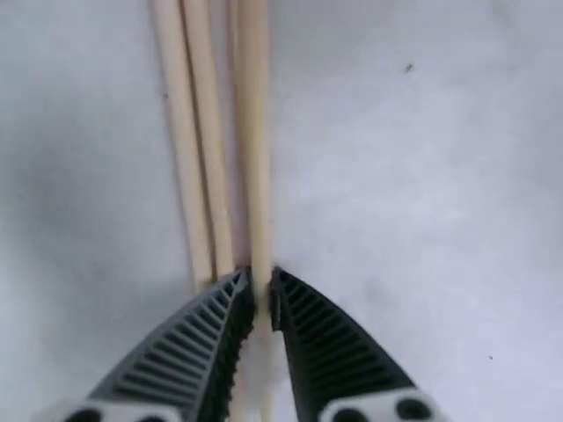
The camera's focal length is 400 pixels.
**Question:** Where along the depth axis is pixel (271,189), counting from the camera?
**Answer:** roughly 112 mm

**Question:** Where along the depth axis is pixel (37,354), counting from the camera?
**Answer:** roughly 141 mm

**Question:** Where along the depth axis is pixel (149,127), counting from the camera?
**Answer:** roughly 104 mm

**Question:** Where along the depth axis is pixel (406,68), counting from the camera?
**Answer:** roughly 97 mm

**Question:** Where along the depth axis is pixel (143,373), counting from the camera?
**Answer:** roughly 89 mm

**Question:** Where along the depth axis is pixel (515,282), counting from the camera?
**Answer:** roughly 128 mm

